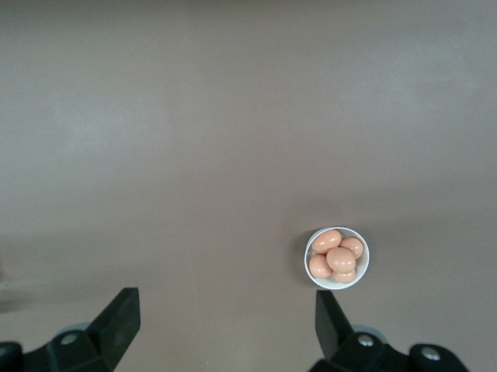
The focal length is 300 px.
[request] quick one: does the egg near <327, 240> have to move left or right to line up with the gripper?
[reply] left
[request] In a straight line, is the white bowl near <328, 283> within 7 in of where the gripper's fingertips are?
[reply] no
